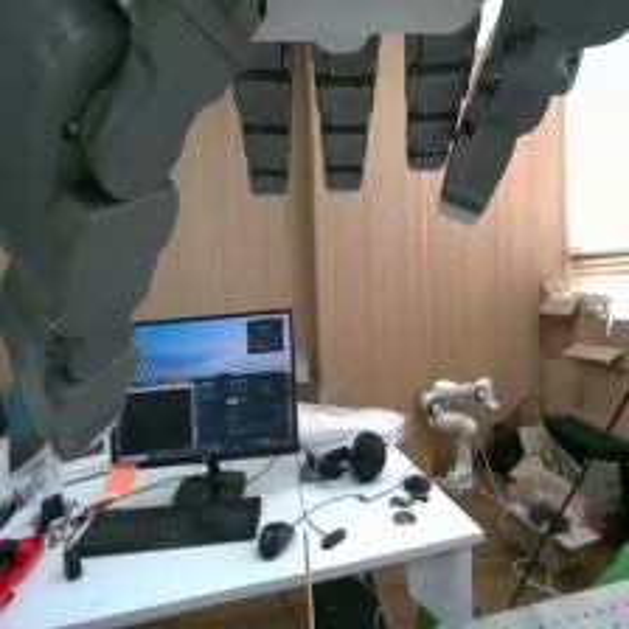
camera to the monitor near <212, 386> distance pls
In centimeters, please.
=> About 115.5 centimetres from the camera.
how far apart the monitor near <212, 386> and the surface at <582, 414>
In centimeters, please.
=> Around 292.7 centimetres, point to point.
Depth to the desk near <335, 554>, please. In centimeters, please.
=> I'd say 86.0 centimetres.
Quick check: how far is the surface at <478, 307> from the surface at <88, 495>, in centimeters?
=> Around 284.8 centimetres.
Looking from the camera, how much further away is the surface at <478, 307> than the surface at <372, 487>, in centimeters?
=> 200.6 centimetres, approximately.
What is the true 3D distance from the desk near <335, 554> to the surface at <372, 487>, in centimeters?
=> My estimate is 29.7 centimetres.
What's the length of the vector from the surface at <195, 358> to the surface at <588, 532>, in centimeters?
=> Looks like 205.9 centimetres.
